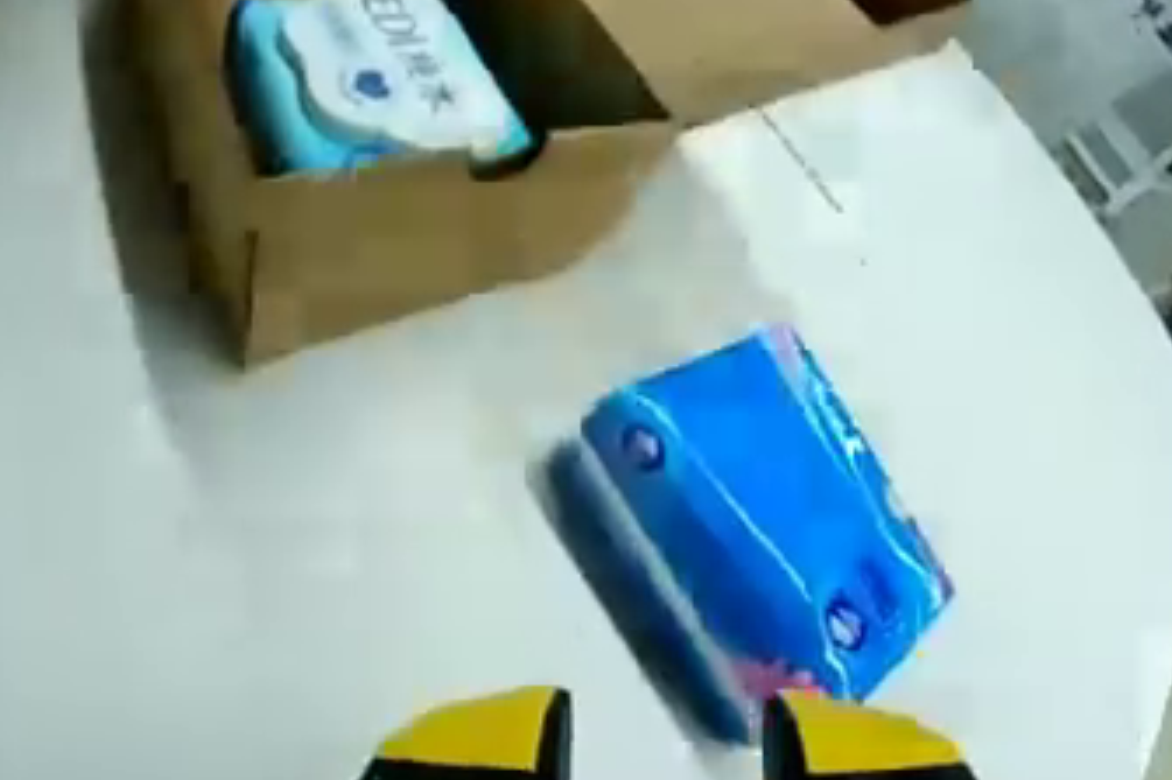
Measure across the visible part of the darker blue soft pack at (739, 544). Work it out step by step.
Physical size ≈ 11.3 cm
Edges: (612, 624), (876, 459)
Size in the image = √((876 − 612)² + (624 − 459)²) = 311 px
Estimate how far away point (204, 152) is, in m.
0.19
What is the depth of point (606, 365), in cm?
30.5
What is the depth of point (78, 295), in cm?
19.8
